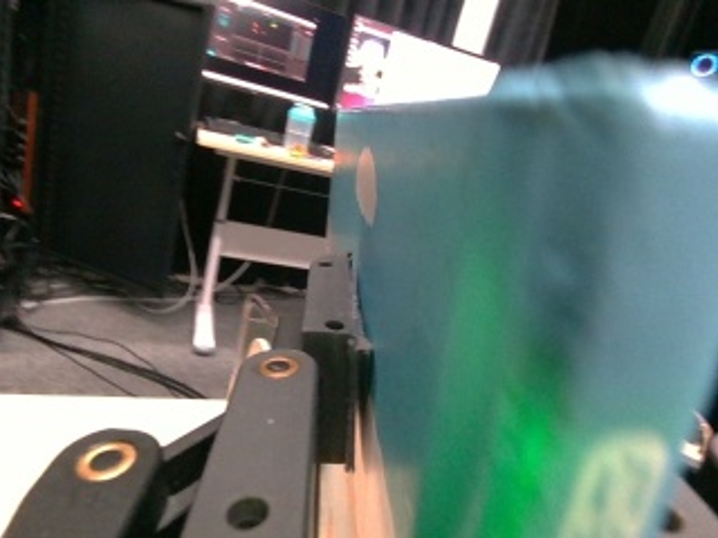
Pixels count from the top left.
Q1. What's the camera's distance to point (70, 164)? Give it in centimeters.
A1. 172.8 cm

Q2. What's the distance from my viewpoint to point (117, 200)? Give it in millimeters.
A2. 1717 mm

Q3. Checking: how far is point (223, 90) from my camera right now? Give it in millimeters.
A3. 1771 mm

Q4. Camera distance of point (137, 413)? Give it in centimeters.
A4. 37.7 cm

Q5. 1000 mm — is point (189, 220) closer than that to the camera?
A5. Nope

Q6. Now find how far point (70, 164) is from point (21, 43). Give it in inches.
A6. 16.1 in

